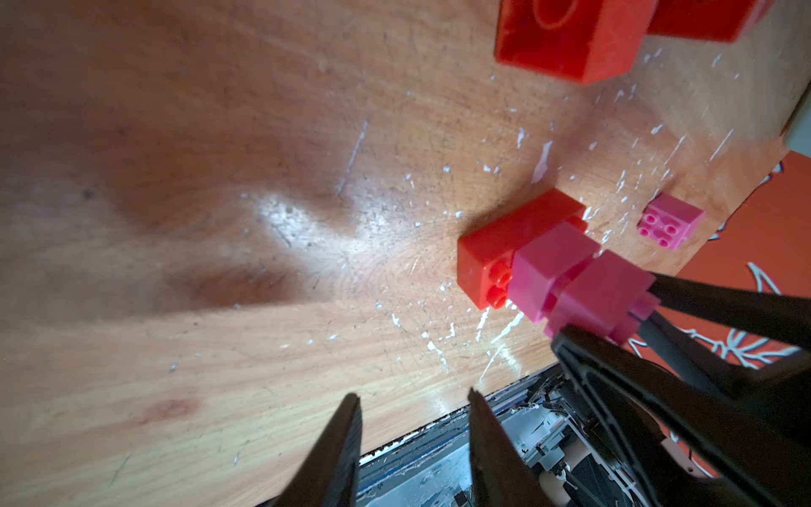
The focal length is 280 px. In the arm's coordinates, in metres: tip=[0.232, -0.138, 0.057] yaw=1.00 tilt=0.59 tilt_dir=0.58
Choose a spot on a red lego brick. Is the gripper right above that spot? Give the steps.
Red lego brick: pixel (575, 41)
Spot straight below the gripper: (359, 314)
Offset right in the image: about 0.055 m
Offset up in the image: about 0.091 m
Image right, in the arm's axes = (cos(yaw), sin(yaw)) = (cos(1.00), sin(1.00)) = (0.540, 0.841)
Image up, in the arm's axes = (-sin(yaw), cos(yaw)) = (-0.841, 0.540)
Move = offset right * image right + offset up * image up = 0.055 * (0.540, 0.841) + 0.091 * (-0.841, 0.540) = (-0.047, 0.095) m
Target = tip + move = (0.232, -0.138) + (-0.047, 0.095) = (0.185, -0.043) m
Length of the move = sqrt((-0.047)^2 + 0.095^2) = 0.106 m
Lined up (within 0.02 m)? 0.106 >= 0.02, so no
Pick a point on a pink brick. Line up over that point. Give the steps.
Pink brick: pixel (671, 219)
Spot straight below the gripper: (359, 314)
Offset right in the image: about 0.254 m
Offset up in the image: about -0.032 m, ignoring height (the point only appears above the landing spot because of the viewpoint)
Image right, in the arm's axes = (cos(yaw), sin(yaw)) = (cos(1.00), sin(1.00)) = (0.540, 0.841)
Image up, in the arm's axes = (-sin(yaw), cos(yaw)) = (-0.841, 0.540)
Move = offset right * image right + offset up * image up = 0.254 * (0.540, 0.841) + (-0.032) * (-0.841, 0.540) = (0.164, 0.196) m
Target = tip + move = (0.232, -0.138) + (0.164, 0.196) = (0.396, 0.058) m
Length of the move = sqrt(0.164^2 + 0.196^2) = 0.256 m
Already lined up (within 0.02 m)? 0.256 >= 0.02, so no
